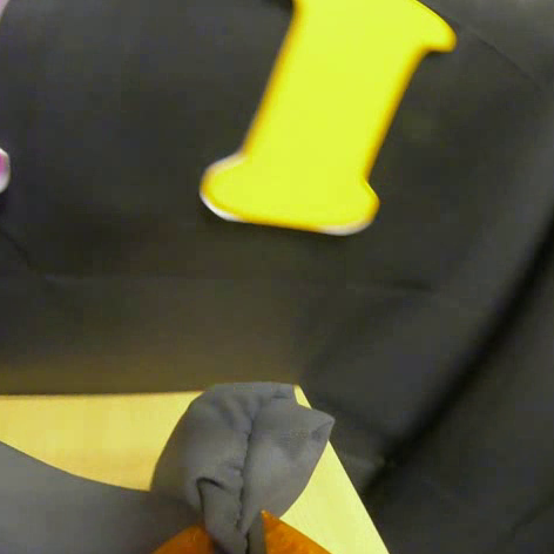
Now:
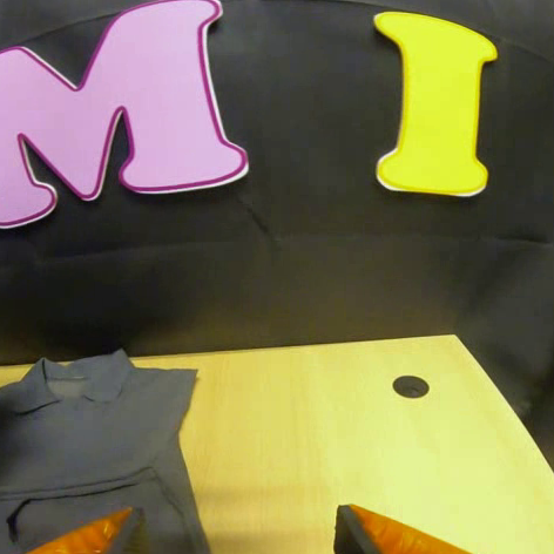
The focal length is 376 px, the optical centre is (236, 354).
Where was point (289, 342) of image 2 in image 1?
[92, 389]
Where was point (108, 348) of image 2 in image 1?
out of view
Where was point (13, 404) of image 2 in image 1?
out of view
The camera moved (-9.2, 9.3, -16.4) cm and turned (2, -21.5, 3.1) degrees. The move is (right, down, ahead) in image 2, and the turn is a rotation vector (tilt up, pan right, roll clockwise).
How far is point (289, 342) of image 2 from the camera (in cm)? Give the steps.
Match in image 1: (92, 389)
Lens distortion: too large to triangulate
Depth ≈ 63.6 cm
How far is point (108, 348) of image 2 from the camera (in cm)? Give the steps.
Match in image 1: out of view, so can't triangulate
Depth ≈ 65.3 cm
